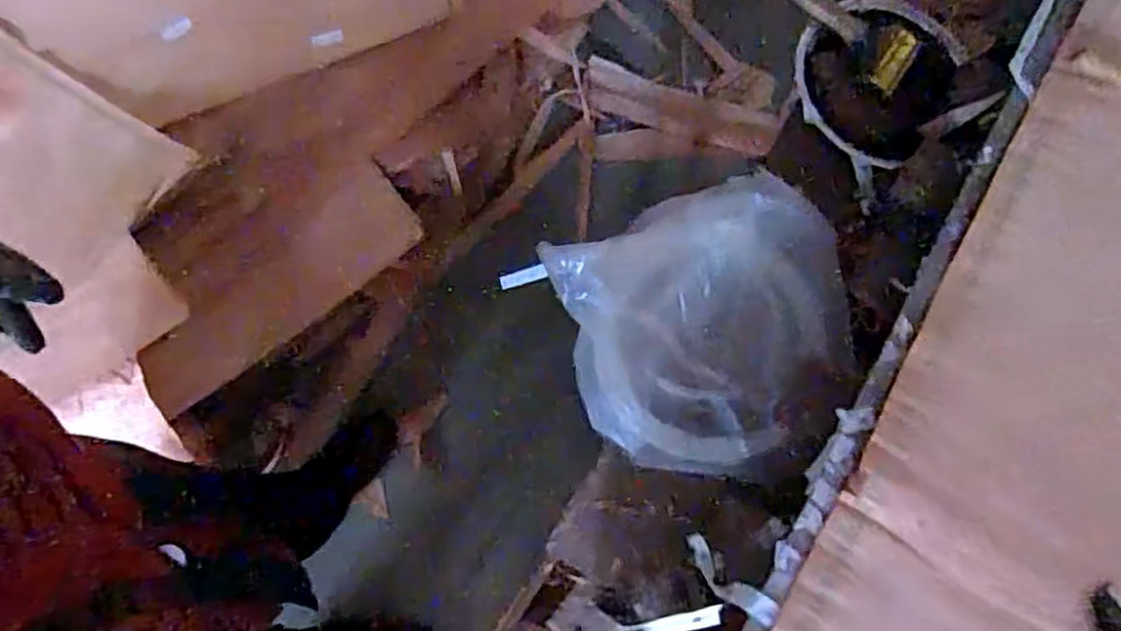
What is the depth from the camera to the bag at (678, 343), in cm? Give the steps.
Edge pixels: (676, 195), (764, 482)
Physical size parallel to the image plane ≈ 24.0 cm
Apparent size = √((764 - 676)² + (482 - 195)²) = 300 px
Focal length ≈ 740 px
Distance = focal length · physical size / apparent size = 740 · 24.0 / 300 = 59.2 cm
